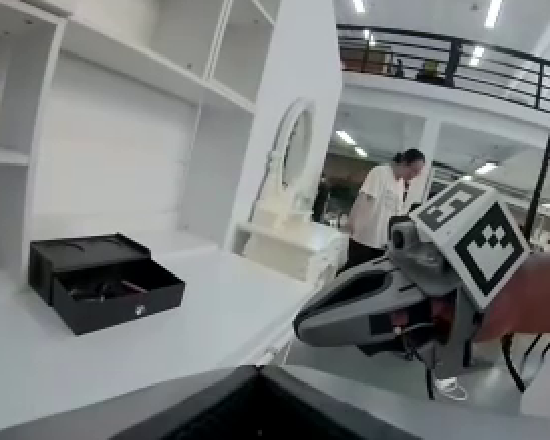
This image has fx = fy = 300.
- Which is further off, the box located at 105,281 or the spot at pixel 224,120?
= spot at pixel 224,120
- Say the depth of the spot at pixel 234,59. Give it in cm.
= 101.0
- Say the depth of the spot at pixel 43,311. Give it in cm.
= 43.6
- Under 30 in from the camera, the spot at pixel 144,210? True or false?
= False.
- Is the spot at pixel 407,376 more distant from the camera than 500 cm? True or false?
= False.
